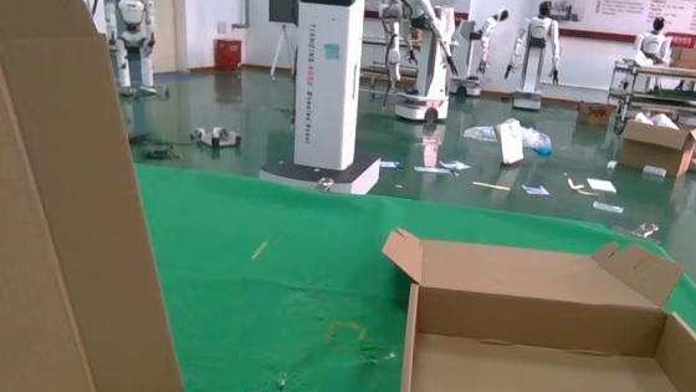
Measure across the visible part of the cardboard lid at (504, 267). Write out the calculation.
True size: about 27.9 cm
Endpoints: (393, 260), (677, 279)
Size in the image = sqrt((677 - 393)^2 + (279 - 260)^2) = 285 px
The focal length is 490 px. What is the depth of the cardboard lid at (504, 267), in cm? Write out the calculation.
Distance from the camera = focal length * true size / size in the image = 490 * 27.9 / 285 = 48.0 cm
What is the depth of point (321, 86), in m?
2.49
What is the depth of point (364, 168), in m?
2.79
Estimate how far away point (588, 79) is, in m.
5.74
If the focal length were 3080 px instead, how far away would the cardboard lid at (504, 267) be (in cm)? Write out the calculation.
Distance from the camera = focal length * true size / size in the image = 3080 * 27.9 / 285 = 301.5 cm
